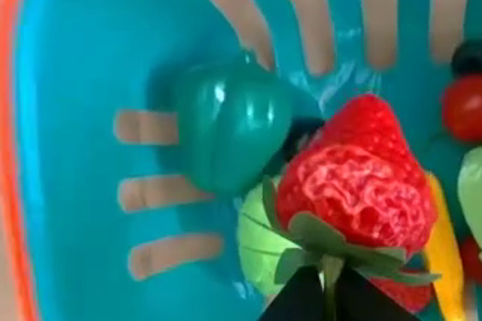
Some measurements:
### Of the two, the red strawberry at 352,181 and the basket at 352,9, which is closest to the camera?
The red strawberry

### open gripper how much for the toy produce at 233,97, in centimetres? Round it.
About 4 centimetres

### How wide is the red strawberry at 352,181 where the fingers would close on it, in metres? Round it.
About 0.03 metres

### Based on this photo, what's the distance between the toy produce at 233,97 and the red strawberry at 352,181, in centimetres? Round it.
About 9 centimetres

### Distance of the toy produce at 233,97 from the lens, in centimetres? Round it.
About 18 centimetres

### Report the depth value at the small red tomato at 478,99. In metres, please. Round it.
About 0.19 metres

